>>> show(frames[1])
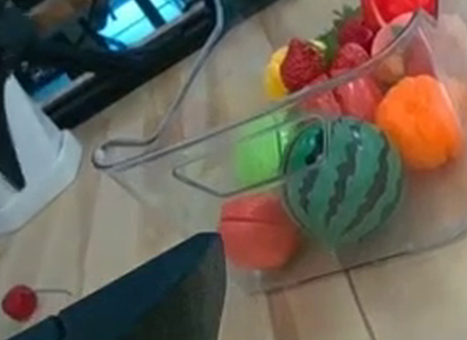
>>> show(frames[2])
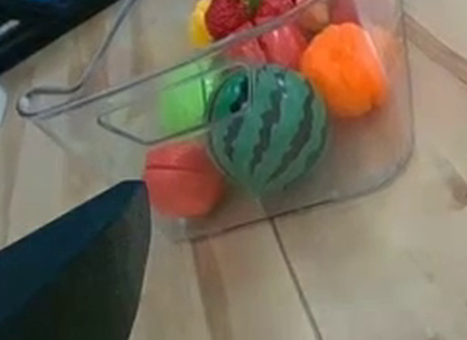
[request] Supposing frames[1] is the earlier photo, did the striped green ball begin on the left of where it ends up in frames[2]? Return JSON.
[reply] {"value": "no"}
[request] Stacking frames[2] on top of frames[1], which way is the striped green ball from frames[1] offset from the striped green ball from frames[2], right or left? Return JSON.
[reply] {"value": "right"}
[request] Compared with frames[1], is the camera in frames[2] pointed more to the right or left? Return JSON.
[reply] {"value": "right"}
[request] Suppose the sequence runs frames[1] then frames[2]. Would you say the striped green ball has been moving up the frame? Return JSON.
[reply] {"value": "yes"}
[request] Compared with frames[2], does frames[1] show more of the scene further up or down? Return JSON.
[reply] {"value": "up"}
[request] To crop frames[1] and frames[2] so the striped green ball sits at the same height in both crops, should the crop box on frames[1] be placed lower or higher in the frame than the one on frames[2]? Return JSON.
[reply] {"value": "lower"}
